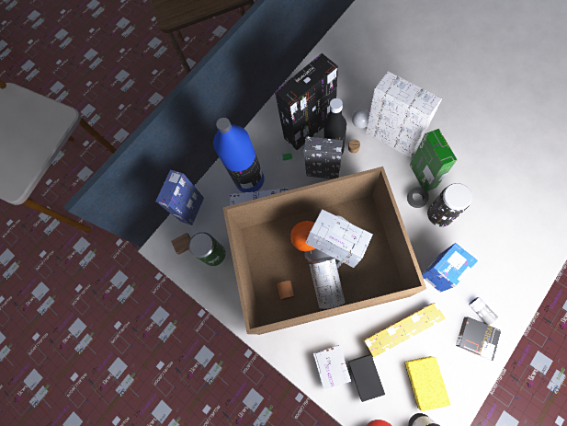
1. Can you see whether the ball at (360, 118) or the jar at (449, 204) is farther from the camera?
the ball
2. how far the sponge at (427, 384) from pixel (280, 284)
16.2 in
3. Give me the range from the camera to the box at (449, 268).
33.9 in
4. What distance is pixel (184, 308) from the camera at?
66.6 in
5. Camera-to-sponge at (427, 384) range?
34.3 in
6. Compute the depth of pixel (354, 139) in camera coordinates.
43.4 in
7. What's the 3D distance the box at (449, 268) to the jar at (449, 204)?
5.8 in
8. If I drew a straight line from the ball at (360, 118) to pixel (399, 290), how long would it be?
19.3 in
